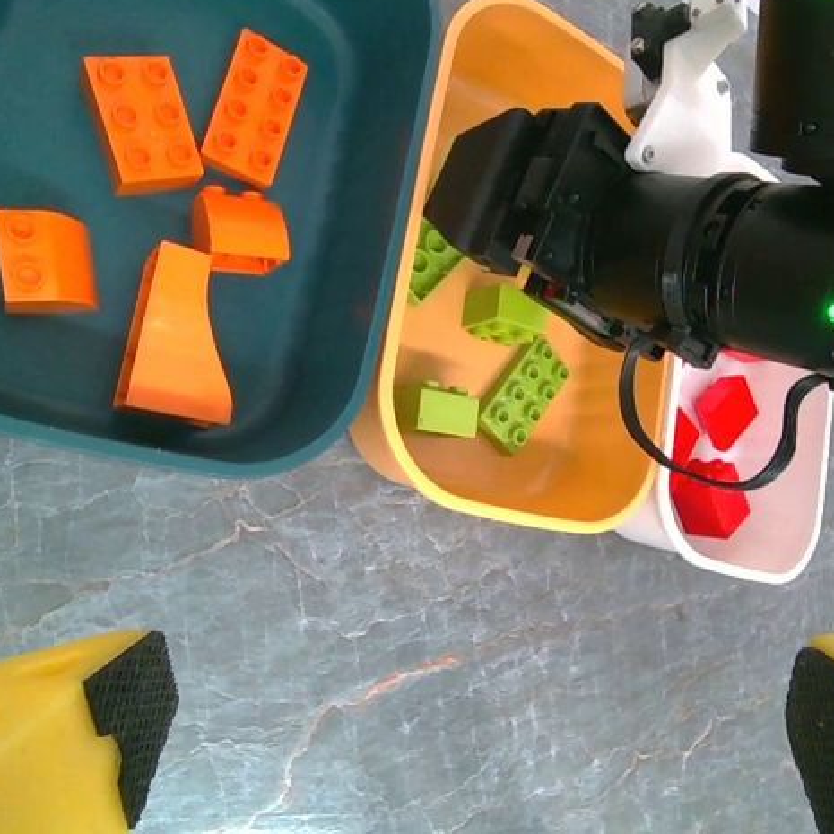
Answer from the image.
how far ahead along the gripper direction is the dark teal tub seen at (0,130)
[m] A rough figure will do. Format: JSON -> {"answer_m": 0.21}
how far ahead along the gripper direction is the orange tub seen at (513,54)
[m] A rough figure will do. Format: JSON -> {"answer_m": 0.34}
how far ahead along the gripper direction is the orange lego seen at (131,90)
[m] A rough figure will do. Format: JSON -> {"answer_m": 0.23}
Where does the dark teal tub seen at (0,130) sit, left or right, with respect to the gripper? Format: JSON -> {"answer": "left"}
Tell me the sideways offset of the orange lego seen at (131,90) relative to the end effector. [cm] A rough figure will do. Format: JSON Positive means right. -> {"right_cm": -14}
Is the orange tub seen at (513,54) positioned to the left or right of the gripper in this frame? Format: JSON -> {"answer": "right"}
